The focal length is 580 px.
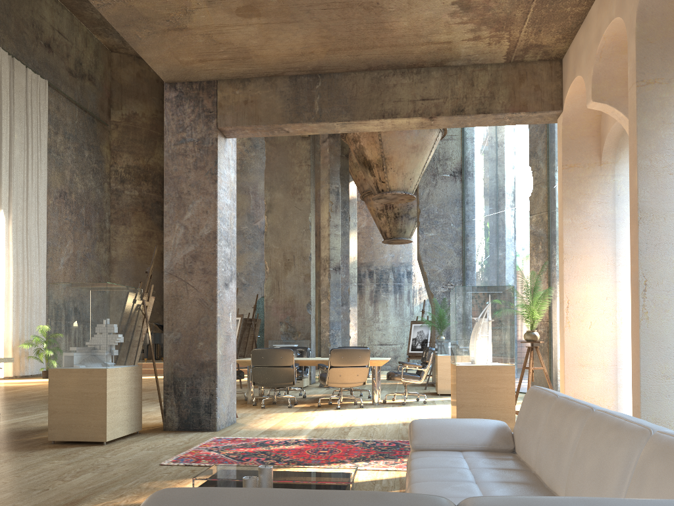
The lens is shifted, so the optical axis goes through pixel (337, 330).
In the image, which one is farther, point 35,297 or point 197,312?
point 35,297

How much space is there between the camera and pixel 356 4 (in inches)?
194

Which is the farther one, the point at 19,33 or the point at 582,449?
the point at 19,33

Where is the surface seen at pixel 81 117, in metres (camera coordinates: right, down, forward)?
(-8.45, -7.07, 19.17)

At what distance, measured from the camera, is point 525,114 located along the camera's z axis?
19.6ft

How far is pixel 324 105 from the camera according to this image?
621 centimetres

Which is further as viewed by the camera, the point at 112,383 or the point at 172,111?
the point at 172,111

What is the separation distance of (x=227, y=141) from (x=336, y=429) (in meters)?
3.53

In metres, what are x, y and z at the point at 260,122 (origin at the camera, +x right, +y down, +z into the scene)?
(-0.83, -2.26, 6.29)

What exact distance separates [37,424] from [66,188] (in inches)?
537

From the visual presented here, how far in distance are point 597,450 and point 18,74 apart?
18429 millimetres

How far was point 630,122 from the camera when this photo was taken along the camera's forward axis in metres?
4.13

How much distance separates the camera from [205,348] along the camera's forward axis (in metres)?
6.32

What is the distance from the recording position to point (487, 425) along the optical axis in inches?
129

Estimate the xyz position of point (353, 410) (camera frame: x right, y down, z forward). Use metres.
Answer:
(0.24, 1.12, 8.24)

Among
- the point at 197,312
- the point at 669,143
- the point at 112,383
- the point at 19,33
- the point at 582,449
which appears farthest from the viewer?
the point at 19,33

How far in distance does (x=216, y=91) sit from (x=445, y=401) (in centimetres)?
573

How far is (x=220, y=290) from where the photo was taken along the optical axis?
6.44 m

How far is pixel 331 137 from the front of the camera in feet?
40.6

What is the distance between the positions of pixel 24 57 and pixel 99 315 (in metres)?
28.8

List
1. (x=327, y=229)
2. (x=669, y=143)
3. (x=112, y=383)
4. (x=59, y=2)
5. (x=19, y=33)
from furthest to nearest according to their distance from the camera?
(x=59, y=2) → (x=19, y=33) → (x=327, y=229) → (x=112, y=383) → (x=669, y=143)

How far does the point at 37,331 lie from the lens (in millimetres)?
16563

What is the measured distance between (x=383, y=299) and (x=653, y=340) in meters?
15.6
